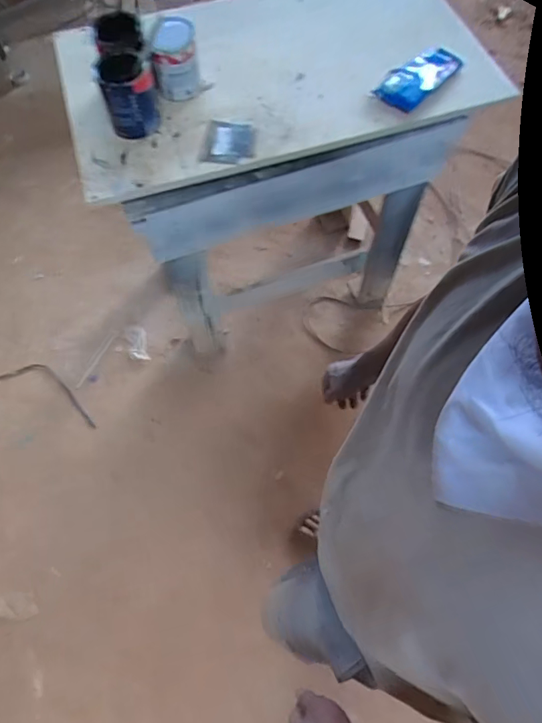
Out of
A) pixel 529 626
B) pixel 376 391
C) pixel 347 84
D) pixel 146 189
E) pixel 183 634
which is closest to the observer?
pixel 529 626

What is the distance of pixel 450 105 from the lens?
104.3cm

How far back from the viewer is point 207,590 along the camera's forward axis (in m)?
1.35

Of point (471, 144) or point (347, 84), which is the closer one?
point (347, 84)

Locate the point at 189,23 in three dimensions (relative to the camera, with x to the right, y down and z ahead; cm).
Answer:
(-16.7, -69.3, 98.1)

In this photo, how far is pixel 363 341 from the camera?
5.417ft

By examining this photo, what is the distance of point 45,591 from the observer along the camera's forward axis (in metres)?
1.34

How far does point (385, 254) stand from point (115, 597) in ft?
4.14

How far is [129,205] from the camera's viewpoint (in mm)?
966

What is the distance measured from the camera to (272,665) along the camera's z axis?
127.3cm

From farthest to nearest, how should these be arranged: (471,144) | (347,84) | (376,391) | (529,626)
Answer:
(471,144) → (347,84) → (376,391) → (529,626)

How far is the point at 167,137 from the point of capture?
1.01 meters

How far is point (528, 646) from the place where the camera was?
8.04 inches

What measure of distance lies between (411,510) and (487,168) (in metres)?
2.01

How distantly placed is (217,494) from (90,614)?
47.0 cm

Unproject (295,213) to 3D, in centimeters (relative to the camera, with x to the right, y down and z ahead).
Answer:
(5.8, -35.1, 113.0)

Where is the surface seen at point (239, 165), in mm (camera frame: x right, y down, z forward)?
(-65, -404, 982)

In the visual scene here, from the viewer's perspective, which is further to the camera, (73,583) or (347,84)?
(73,583)

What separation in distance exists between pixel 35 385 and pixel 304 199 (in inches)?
43.04

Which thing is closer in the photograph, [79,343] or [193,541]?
[193,541]

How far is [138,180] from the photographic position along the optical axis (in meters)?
0.96

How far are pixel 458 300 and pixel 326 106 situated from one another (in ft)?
3.07

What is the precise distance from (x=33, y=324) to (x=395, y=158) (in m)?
1.29
